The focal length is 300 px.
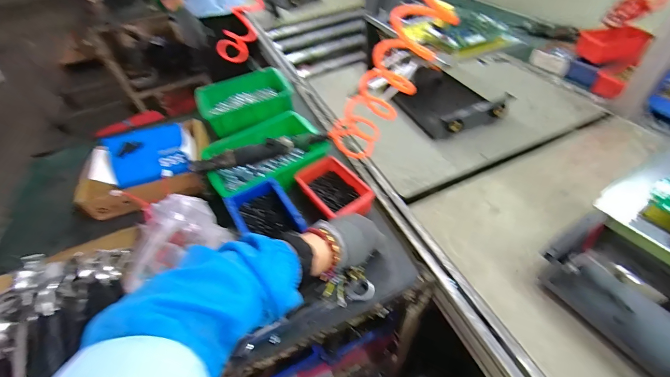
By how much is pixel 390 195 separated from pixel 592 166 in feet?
1.345

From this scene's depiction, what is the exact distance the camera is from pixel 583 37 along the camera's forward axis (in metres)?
0.837

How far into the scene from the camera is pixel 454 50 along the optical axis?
60.9 cm

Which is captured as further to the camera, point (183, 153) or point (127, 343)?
point (183, 153)

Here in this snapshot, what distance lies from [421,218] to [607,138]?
462 mm

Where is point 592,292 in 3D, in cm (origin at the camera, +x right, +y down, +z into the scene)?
(40.8, 16.4, 47.5)

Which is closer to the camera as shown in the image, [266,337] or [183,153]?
[266,337]

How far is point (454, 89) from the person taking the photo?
0.876m

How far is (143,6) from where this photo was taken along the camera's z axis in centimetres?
180.9

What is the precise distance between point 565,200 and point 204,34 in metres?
1.325

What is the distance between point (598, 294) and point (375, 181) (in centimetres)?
42.0

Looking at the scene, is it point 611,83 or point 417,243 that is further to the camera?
point 611,83

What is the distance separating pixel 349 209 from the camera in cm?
54.8

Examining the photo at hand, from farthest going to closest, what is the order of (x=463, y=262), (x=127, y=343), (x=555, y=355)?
(x=463, y=262) → (x=555, y=355) → (x=127, y=343)

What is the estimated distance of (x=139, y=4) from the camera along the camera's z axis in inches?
70.70

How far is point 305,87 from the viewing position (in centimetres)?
94.9

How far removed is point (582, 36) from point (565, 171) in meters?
0.496

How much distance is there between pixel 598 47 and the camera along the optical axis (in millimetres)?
806

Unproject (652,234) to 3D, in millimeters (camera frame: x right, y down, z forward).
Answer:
(351, 50, 331)

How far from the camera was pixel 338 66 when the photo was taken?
3.630ft

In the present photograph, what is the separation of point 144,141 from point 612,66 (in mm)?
1177

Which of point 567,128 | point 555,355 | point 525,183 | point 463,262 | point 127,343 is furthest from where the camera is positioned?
point 567,128

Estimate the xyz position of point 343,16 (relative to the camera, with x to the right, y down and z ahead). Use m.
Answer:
(0.039, -0.839, 1.466)
